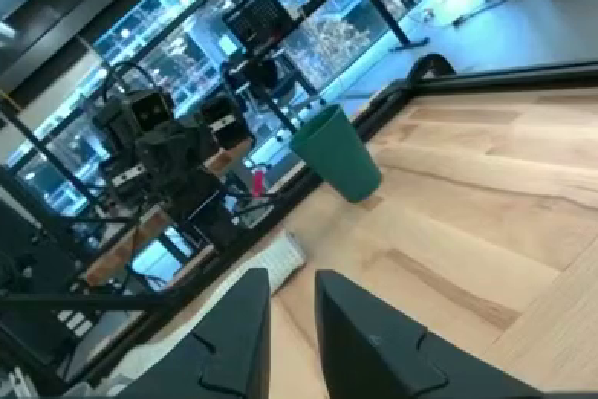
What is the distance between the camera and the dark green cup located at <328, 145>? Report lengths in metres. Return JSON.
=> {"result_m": 0.590}
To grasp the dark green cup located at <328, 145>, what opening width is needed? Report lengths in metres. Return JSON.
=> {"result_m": 0.064}
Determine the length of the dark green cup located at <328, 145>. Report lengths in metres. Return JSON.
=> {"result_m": 0.121}
